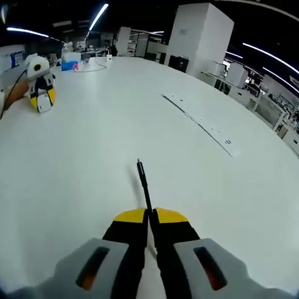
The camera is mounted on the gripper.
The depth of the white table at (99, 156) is 18 cm.
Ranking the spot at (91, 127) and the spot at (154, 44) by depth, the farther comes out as the spot at (154, 44).
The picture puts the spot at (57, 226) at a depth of 10 cm.
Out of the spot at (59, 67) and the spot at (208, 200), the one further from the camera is the spot at (59, 67).
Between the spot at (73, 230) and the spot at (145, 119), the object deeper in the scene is the spot at (145, 119).
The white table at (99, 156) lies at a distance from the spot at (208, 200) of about 17 cm.
